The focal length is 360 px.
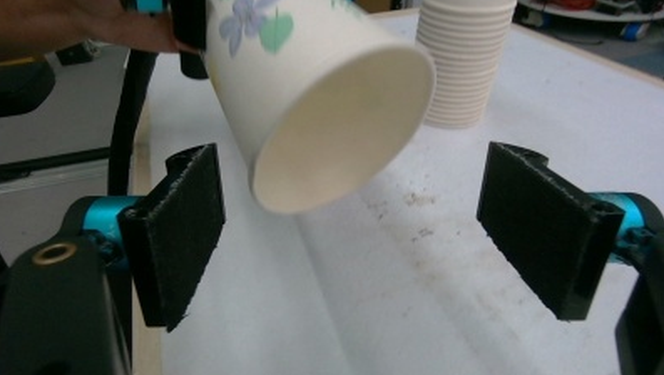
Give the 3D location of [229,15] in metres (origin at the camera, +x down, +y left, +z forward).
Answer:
(-0.058, 0.034, 0.120)

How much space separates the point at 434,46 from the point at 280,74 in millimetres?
223

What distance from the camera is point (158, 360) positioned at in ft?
0.568

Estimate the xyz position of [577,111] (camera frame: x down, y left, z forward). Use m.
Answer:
(-0.072, -0.234, 0.349)

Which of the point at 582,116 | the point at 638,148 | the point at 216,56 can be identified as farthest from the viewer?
the point at 582,116

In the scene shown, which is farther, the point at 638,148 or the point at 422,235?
the point at 638,148

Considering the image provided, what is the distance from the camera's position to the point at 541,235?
8.3 centimetres

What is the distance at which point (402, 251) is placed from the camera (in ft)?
0.730

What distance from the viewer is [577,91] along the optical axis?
381 millimetres

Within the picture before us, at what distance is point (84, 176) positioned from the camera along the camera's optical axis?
131.3cm

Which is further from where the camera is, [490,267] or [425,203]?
[425,203]

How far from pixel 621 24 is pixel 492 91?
10.272ft

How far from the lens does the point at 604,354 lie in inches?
6.91

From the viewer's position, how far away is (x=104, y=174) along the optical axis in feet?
4.352

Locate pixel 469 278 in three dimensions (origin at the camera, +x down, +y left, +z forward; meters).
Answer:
(0.052, -0.078, 0.208)

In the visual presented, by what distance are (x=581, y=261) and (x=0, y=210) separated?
1.597m

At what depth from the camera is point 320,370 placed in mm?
170

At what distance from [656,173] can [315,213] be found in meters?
0.258

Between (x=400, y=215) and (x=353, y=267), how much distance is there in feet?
0.178

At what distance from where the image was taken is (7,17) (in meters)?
0.242

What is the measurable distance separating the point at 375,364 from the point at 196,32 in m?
0.161

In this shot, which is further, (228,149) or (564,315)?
(228,149)

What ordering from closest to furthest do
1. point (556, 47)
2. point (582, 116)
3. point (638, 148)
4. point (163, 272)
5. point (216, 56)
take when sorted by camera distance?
1. point (163, 272)
2. point (216, 56)
3. point (638, 148)
4. point (582, 116)
5. point (556, 47)
